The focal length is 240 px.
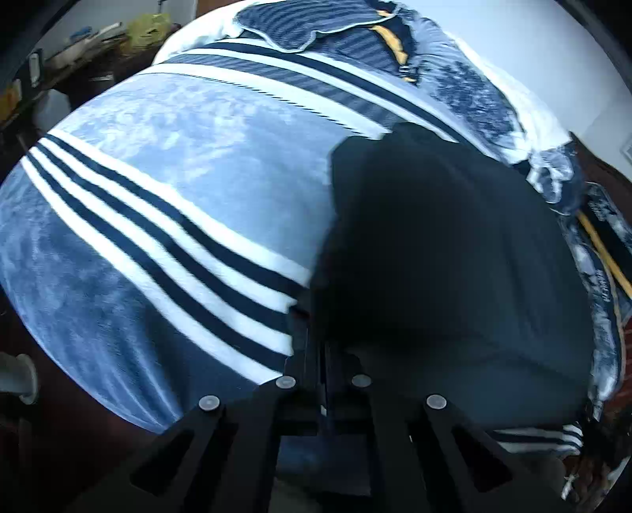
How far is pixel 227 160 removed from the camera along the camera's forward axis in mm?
206

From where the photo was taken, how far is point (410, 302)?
0.471 ft

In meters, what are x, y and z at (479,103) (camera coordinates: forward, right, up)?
(0.529, 0.551, 0.569)

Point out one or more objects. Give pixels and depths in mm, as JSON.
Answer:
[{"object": "striped blanket", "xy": [166, 190], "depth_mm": 174}, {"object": "black garment", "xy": [442, 245], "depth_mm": 149}]

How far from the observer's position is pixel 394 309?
144mm

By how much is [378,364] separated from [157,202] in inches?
8.29

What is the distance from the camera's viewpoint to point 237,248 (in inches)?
6.80

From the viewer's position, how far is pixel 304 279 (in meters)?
0.179

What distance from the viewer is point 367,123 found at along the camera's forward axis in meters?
0.326

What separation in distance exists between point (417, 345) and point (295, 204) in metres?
0.149

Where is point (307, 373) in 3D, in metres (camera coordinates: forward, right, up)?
(0.087, -0.004, -0.039)

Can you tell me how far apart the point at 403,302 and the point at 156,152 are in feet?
0.873

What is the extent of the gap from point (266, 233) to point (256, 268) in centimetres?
3.0

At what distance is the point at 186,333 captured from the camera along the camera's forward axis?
0.443 feet

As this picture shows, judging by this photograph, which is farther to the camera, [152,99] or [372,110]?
[372,110]

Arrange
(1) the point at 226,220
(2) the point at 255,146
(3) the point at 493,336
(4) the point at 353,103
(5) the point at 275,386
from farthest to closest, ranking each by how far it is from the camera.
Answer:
(4) the point at 353,103 > (2) the point at 255,146 > (1) the point at 226,220 > (3) the point at 493,336 > (5) the point at 275,386

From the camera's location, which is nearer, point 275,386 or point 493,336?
point 275,386

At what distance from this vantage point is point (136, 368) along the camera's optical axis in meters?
0.113
